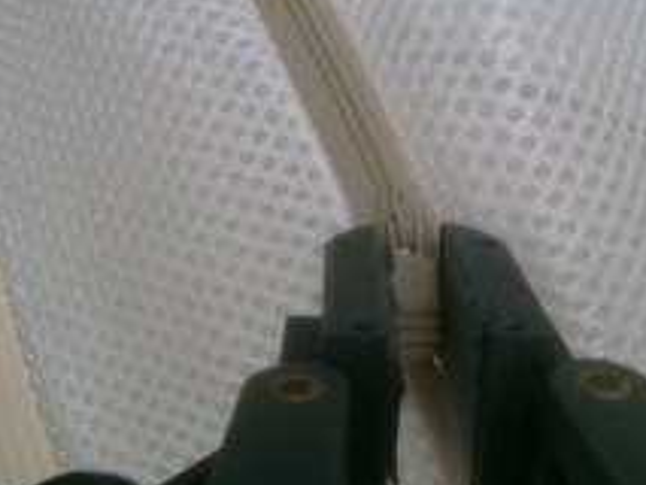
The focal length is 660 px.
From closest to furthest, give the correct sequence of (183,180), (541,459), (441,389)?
1. (541,459)
2. (441,389)
3. (183,180)

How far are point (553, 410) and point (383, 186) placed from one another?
0.163 ft

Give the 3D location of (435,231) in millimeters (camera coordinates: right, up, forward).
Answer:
(18, 2, 105)

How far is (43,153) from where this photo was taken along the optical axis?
14.3 centimetres

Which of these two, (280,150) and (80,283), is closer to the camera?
(280,150)

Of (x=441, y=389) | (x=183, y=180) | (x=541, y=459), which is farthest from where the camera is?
(x=183, y=180)

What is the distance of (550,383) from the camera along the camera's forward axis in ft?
0.226

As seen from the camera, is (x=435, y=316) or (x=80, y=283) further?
(x=80, y=283)

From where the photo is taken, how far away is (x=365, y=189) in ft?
0.347

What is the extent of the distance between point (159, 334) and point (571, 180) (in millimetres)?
77

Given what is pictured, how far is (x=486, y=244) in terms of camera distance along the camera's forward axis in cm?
9.4

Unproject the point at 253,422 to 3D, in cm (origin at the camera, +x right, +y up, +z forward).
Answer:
(-0.7, -1.7, 6.4)

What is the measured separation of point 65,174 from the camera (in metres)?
0.137

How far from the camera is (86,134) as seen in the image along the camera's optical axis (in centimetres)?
13.2

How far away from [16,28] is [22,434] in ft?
0.312

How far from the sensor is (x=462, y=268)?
0.089 metres

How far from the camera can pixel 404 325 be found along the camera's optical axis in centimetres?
9.6

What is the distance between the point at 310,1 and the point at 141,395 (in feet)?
0.262

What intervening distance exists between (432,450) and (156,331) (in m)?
0.052

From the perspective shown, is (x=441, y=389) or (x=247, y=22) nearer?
(x=441, y=389)

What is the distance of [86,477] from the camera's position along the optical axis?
0.061 meters

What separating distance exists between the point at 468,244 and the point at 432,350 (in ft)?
0.053

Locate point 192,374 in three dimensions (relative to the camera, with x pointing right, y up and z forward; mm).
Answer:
(-22, -22, 111)
